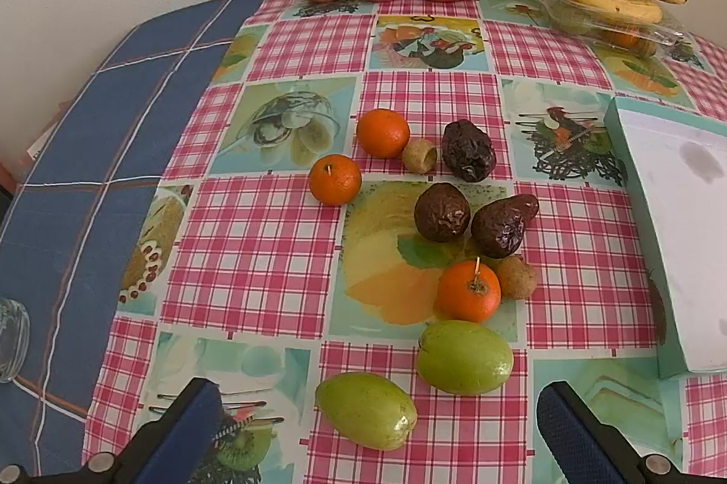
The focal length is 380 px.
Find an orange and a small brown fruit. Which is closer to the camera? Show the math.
Orange: pixel (381, 131), depth ≈ 25.7 cm
Small brown fruit: pixel (519, 279), depth ≈ 20.8 cm
Depths: 20.8 < 25.7
Closer: small brown fruit
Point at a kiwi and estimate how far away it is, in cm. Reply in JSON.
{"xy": [246, 447], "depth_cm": 19.7}
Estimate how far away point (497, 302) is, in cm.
20.5
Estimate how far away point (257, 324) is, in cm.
23.3
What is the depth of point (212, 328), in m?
0.23
